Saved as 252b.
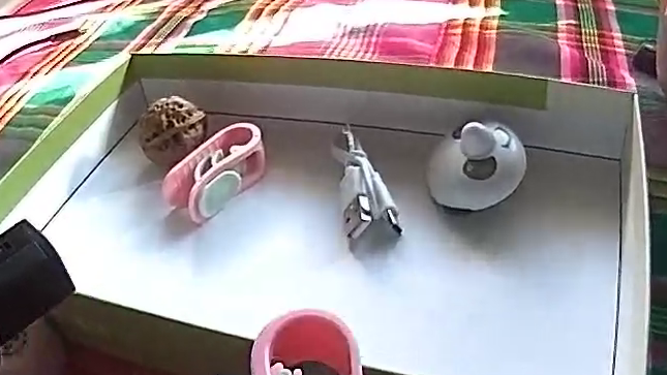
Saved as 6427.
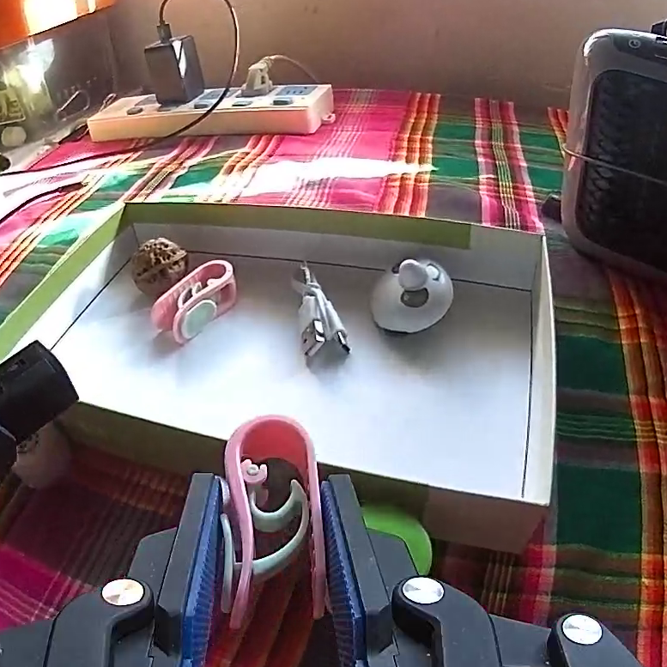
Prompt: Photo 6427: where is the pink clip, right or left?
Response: left

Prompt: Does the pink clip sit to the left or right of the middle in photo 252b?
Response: left

